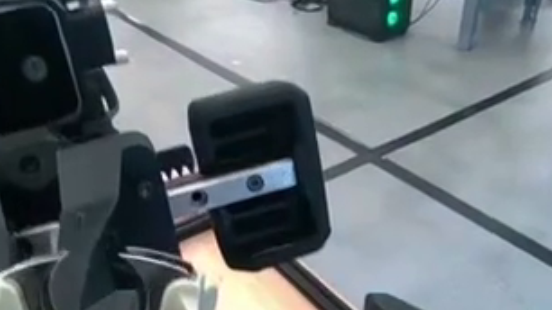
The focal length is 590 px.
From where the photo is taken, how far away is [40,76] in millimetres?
200

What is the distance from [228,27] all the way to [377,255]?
2.448 meters

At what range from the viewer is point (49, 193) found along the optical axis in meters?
0.193

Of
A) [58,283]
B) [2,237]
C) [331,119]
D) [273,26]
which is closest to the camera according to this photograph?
[58,283]

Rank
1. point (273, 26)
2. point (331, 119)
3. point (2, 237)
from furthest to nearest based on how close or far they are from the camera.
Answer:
point (273, 26), point (331, 119), point (2, 237)

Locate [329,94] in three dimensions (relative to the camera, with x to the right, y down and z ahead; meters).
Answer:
(0.267, -0.310, 3.185)

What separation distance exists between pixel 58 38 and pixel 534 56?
3.658 meters

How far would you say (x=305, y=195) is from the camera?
8.45 inches

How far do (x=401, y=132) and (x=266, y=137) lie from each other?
2.679 meters

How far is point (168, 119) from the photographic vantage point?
9.938ft

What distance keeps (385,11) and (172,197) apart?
3.712 meters

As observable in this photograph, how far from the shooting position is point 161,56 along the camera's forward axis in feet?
12.275

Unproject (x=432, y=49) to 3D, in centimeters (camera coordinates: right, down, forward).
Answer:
(89.5, -60.5, 364.5)

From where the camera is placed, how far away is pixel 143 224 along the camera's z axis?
7.26 inches

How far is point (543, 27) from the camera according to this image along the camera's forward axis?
3.863m

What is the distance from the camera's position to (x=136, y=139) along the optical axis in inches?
7.14

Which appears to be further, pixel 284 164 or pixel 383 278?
pixel 383 278

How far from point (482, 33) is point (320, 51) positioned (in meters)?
0.997

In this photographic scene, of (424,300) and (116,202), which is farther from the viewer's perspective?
(424,300)

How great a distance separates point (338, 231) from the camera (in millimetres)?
2204

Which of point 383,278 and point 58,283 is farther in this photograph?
point 383,278

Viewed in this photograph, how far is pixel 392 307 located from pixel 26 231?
0.137m

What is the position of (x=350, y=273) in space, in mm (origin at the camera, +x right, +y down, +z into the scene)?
(250, 403, 2008)
